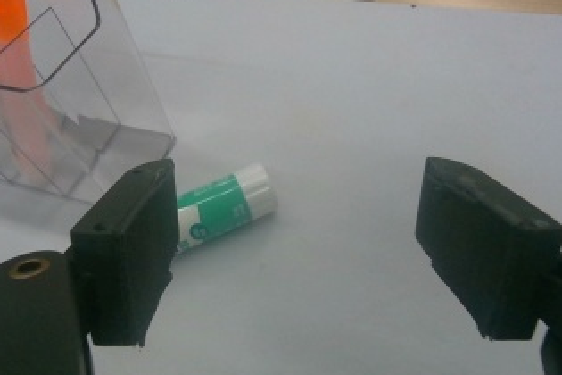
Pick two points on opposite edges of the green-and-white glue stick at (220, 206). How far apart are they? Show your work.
True size ~ 2.4 cm
Endpoints: (211, 183), (231, 231)
Size in pixels = sqrt((231 - 211)**2 + (231 - 183)**2) = 52 px
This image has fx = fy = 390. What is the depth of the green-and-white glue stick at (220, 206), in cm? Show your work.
Depth = focal length * true size / size in pixels = 390 * 2.4 / 52 = 18.0 cm
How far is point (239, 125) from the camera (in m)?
0.238
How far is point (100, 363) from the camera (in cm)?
16.3
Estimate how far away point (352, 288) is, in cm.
17.2
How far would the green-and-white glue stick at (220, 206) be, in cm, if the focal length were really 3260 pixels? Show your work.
Depth = focal length * true size / size in pixels = 3260 * 2.4 / 52 = 150.5 cm
